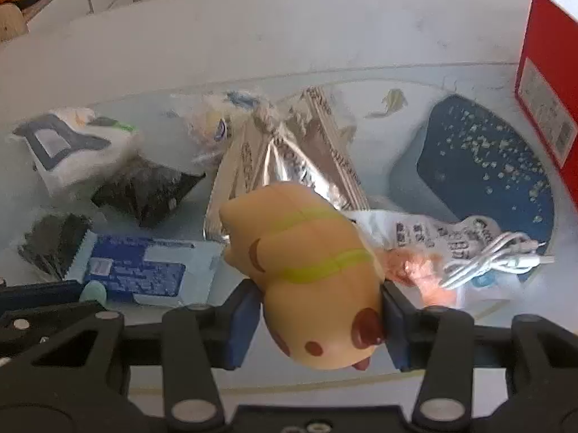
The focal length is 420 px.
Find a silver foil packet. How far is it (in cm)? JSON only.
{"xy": [284, 161], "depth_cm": 24.0}
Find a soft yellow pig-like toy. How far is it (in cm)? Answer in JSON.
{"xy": [313, 280], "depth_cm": 12.4}
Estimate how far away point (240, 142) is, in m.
0.263
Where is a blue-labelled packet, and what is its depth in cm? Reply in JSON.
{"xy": [143, 269], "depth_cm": 23.2}
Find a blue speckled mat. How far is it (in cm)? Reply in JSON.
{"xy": [488, 167], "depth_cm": 29.6}
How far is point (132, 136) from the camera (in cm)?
29.3
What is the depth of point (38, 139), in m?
0.260
